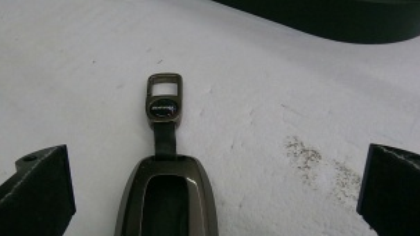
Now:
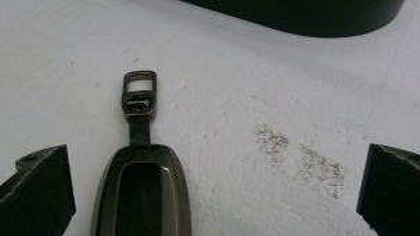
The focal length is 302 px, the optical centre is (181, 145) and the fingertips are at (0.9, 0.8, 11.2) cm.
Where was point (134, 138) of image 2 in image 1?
[160, 148]
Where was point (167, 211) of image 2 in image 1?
[194, 229]
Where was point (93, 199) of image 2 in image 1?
[116, 210]
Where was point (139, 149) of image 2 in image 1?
[165, 160]
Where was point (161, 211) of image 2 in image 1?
[188, 228]
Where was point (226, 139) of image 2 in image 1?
[254, 151]
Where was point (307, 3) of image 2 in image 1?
[343, 6]
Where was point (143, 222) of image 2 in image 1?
out of view
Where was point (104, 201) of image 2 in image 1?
[129, 215]
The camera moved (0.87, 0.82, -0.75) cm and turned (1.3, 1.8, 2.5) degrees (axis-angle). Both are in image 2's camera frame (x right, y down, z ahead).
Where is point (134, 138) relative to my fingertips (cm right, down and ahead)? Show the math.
In image 1: (160, 148)
Lens distortion: small
With the camera's turn undone = (160, 148) rotated by (-1.3, -1.8, -2.5) degrees = (151, 156)
Shift in y = 156 − 138 = 18 px
Pixels from centre = 156 − 145 = 11 px
Depth = (focal length × move down − pixels from centre × move ahead) / shift = (302 × 0.82 − 11 × (-0.75)) / 18 = (247.64 − (-8.25)) / 18 = 255.89 / 18 = 14.2 cm
Right of the camera = (x − centre x) × depth / focal length = (134 − 181) × 14.2 / 302 = -2.2 cm
Down from the camera = (y − centre y) × depth / focal length = (138 − 145) × 14.2 / 302 = -0.3 cm
From the fingertips = (right, down, depth) − fingertips = (-2.2, -0.3, 14.2) − (0.9, 0.8, 11.2) = (-3.1, -1.1, 3.0) cm
If I closed now, would that point be between the fingertips? no
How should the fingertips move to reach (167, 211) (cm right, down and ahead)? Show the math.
In image 1: (194, 229)
Lens distortion: small
With the camera's turn undone = (194, 229) rotated by (-1.3, -1.8, -2.5) degrees = (188, 236)
Shift in y = 236 − 211 = 25 px
Pixels from centre = 236 − 145 = 91 px
Depth = (focal length × move down − pixels from centre × move ahead) / shift = (302 × 0.82 − 91 × (-0.75)) / 25 = (247.64 − (-68.25)) / 25 = 315.89 / 25 = 12.6 cm
Right of the camera = (x − centre x) × depth / focal length = (167 − 181) × 12.6 / 302 = -0.6 cm
Down from the camera = (y − centre y) × depth / focal length = (211 − 145) × 12.6 / 302 = 2.8 cm
From the fingertips = (right, down, depth) − fingertips = (-0.6, 2.8, 12.6) − (0.9, 0.8, 11.2) = (-1.5, 2.0, 1.4) cm
If I closed now, would that point be between the fingertips? no
